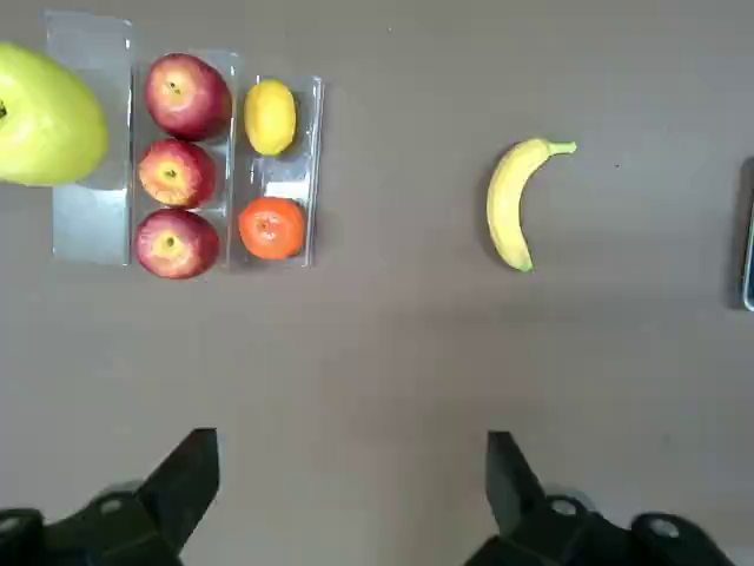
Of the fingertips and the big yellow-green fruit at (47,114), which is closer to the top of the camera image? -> The big yellow-green fruit at (47,114) is closer to the top edge than the fingertips.
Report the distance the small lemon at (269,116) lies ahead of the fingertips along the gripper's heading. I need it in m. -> Approx. 0.381 meters.
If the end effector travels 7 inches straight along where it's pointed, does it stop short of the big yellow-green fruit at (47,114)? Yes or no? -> yes
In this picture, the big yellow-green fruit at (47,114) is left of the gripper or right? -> Left, judging by the image.
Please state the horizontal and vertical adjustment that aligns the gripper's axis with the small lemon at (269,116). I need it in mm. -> It's 121 millimeters to the left and 198 millimeters up in the gripper's frame.
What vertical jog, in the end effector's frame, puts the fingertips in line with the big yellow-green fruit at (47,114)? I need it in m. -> Move the gripper 0.164 meters up.
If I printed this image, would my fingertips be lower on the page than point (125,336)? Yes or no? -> Yes.
